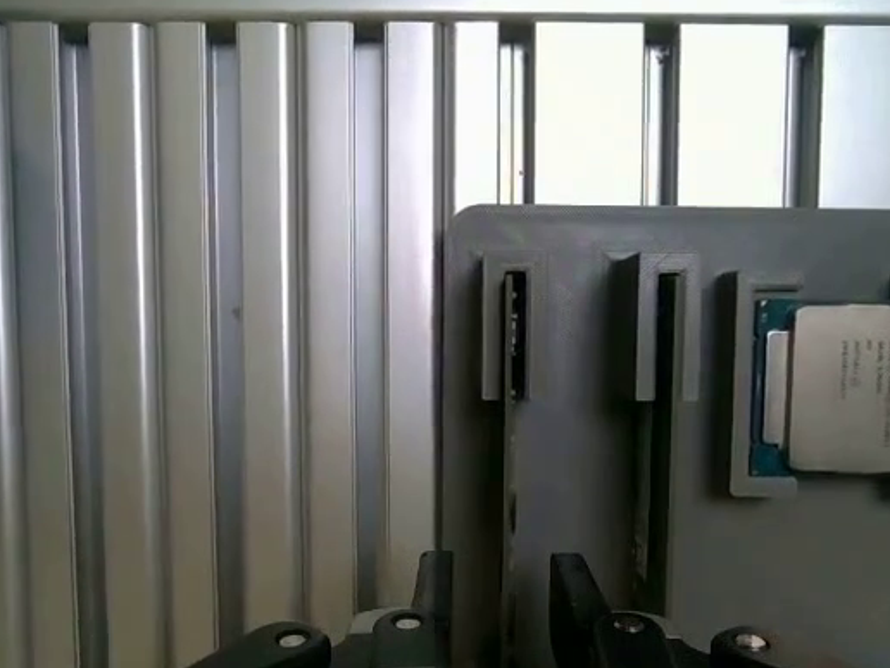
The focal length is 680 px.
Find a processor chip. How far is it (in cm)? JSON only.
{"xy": [864, 370], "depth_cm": 16.9}
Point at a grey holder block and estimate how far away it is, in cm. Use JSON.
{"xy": [749, 285], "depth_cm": 17.2}
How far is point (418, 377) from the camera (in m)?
0.191
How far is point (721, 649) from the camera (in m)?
0.101
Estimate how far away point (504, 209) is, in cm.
18.2
